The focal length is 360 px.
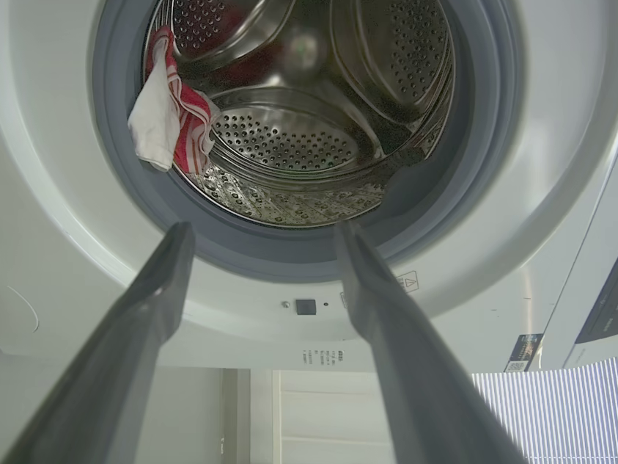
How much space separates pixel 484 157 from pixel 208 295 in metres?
0.307

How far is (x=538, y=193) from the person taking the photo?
1.043 ft

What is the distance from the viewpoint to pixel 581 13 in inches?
9.56

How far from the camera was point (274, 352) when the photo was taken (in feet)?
1.392

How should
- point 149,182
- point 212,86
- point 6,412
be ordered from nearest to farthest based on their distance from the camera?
point 149,182 < point 6,412 < point 212,86

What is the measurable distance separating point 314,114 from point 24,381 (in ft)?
2.278

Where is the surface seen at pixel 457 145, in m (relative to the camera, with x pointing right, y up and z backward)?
(0.126, 0.074, -0.317)

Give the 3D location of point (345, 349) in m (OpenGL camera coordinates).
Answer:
(0.040, -0.131, -0.416)

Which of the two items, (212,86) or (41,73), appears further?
(212,86)

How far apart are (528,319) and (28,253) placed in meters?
0.525

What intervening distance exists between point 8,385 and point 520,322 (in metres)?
0.708

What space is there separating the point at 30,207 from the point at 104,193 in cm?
7.5

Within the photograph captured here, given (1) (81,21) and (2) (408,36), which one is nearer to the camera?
(1) (81,21)

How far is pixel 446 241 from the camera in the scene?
352 mm

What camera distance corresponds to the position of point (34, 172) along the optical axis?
313mm

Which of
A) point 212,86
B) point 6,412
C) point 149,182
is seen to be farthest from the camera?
point 212,86

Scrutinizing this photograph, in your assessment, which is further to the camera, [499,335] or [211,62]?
[211,62]

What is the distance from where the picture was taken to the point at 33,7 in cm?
24.3

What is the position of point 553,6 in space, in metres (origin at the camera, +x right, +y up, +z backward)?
(0.163, 0.151, -0.242)

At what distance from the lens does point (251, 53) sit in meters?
0.650

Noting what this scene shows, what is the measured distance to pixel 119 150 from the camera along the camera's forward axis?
309 mm

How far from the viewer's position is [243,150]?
29.58 inches

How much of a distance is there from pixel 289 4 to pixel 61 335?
2.044ft
